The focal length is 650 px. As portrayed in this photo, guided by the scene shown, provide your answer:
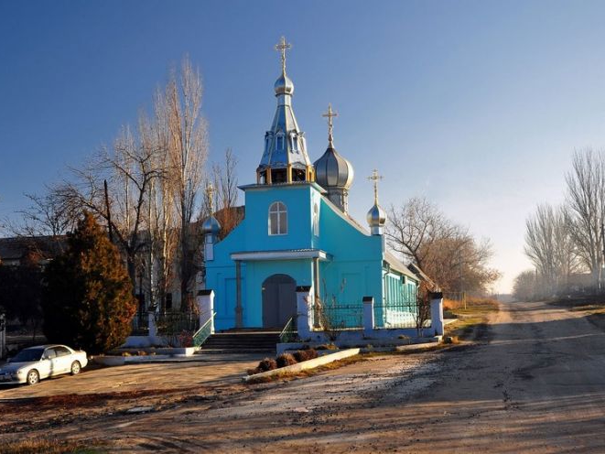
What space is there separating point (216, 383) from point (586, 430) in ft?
33.1

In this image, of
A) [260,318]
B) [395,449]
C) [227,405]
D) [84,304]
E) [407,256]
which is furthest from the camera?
[407,256]

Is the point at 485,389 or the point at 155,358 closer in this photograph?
the point at 485,389

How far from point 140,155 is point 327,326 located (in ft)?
54.5

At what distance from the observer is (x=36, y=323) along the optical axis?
107 ft

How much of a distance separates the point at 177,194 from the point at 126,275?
1384 cm

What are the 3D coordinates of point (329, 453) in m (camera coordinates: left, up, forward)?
(-0.33, -2.75, 7.89)

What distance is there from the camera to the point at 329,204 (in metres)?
33.5

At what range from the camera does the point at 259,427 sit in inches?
378

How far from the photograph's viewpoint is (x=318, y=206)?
32.6 meters

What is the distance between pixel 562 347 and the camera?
2097 centimetres

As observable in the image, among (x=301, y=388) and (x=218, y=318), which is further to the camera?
(x=218, y=318)

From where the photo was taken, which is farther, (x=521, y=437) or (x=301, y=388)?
(x=301, y=388)

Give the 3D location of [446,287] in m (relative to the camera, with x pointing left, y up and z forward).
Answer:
(-15.82, -6.70, 71.46)

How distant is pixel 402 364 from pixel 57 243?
29.5m

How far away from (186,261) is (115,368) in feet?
47.7

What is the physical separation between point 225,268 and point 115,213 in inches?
381

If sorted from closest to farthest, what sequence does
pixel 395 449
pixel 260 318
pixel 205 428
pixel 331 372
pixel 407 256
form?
pixel 395 449 < pixel 205 428 < pixel 331 372 < pixel 260 318 < pixel 407 256

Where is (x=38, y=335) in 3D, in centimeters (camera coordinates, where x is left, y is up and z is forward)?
(1635, -673, 4065)

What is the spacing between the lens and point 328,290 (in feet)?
104

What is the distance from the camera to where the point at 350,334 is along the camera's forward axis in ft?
79.0

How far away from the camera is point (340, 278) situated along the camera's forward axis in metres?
31.9

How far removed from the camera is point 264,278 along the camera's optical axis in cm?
3044
